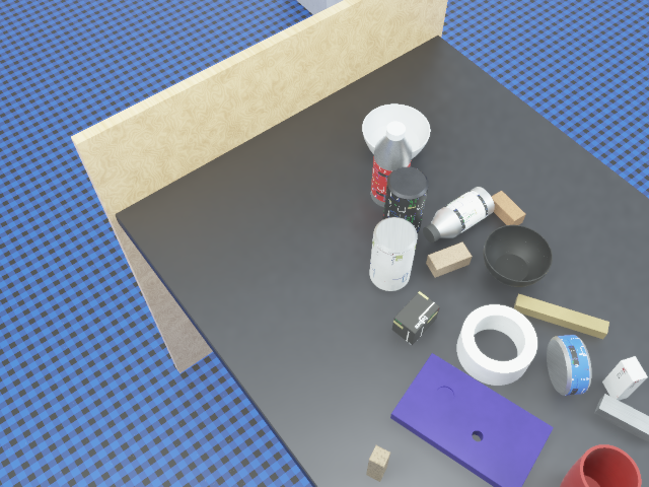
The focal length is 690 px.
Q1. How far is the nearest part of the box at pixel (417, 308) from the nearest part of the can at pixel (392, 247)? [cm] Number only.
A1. 3.5

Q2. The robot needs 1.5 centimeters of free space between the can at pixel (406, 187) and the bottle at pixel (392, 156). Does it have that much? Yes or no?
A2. No

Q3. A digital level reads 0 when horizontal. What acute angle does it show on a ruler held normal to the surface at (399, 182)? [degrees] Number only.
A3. 90

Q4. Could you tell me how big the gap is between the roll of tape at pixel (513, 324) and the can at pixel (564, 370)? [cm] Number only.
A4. 1.9

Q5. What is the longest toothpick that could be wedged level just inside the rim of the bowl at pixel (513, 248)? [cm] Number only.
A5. 10.5

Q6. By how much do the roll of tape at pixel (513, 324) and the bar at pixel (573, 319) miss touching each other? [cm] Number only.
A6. 2.6

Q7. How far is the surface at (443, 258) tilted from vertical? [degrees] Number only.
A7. 90

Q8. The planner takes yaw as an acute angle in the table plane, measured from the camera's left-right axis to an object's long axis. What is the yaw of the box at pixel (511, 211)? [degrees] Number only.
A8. 56

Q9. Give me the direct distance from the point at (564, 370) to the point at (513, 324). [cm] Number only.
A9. 10.4

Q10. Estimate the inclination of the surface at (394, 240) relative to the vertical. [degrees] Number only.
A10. 90

